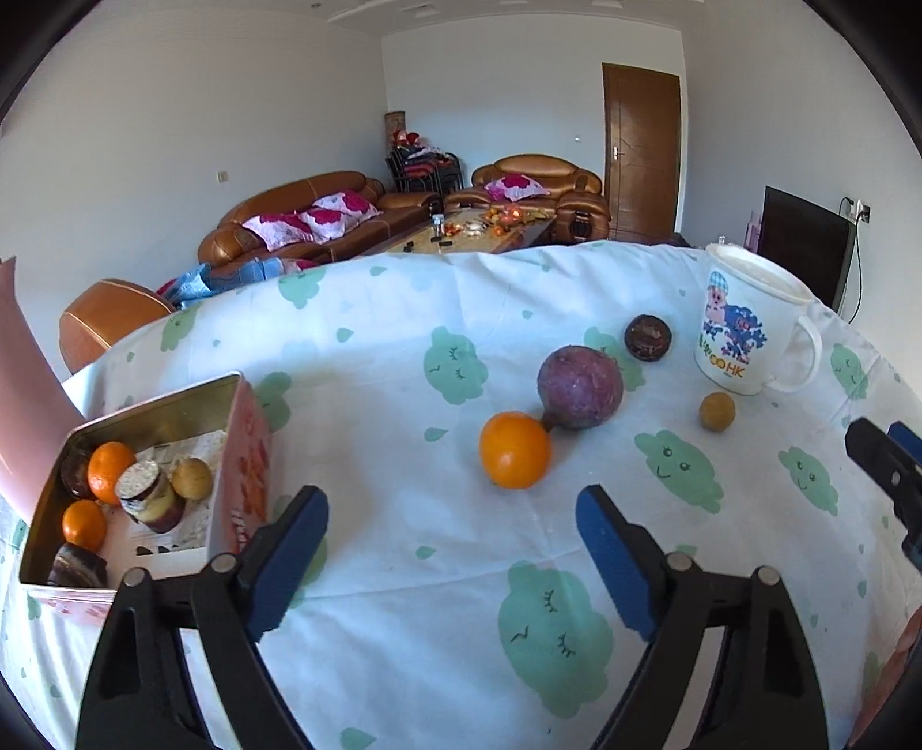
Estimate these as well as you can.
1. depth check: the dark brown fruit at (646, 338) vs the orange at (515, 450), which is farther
The dark brown fruit is further away.
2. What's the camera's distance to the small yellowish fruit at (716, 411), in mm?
Roughly 182 millimetres from the viewpoint.
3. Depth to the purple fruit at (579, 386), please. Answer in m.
I'd estimate 0.175 metres.
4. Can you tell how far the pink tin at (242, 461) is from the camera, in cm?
Close to 15.9 centimetres.
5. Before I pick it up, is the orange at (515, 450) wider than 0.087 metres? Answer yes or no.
no
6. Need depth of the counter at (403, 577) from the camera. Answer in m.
The camera is 0.142 metres from the counter at (403, 577).
